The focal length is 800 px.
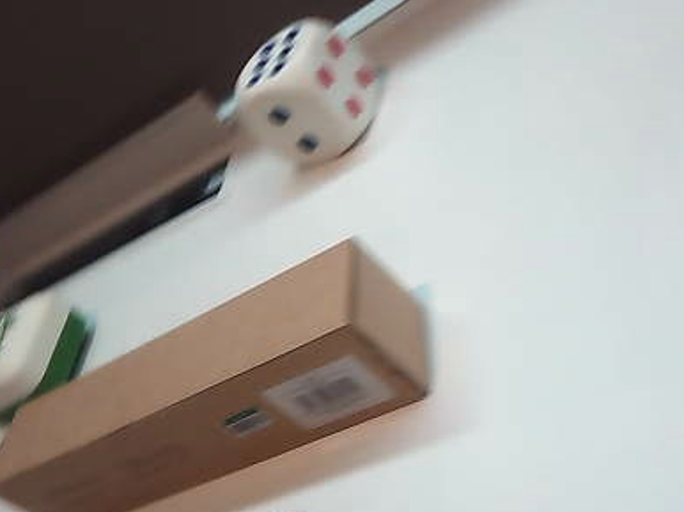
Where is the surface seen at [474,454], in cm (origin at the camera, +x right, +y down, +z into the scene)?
(6.1, 9.2, 36.8)

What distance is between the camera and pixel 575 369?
14.25 inches

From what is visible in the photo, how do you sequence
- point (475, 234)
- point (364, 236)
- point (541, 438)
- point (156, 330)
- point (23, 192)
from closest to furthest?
point (541, 438) → point (475, 234) → point (364, 236) → point (156, 330) → point (23, 192)

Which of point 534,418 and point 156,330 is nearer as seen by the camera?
point 534,418

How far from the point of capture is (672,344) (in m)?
0.338

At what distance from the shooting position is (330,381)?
1.334 feet

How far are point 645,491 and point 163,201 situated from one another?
0.595 metres

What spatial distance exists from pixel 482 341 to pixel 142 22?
19.49 inches

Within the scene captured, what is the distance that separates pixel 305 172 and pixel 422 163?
0.427ft

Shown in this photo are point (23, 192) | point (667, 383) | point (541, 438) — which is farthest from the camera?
point (23, 192)

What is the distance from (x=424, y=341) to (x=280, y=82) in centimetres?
24.7

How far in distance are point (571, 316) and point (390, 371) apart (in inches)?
3.59

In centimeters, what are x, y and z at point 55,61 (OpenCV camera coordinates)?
(-27.2, -18.5, 78.4)

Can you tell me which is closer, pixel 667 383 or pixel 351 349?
pixel 667 383

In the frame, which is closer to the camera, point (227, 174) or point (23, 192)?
point (227, 174)

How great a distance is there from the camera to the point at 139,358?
485 mm

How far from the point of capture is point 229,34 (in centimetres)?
75.3

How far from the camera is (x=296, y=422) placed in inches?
17.04

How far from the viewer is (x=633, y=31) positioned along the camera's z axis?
0.488 m

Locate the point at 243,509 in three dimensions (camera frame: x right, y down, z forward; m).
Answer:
(-0.054, 0.140, 0.444)

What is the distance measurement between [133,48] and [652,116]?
0.509 metres

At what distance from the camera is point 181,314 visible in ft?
2.074

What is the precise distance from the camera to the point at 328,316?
0.389m
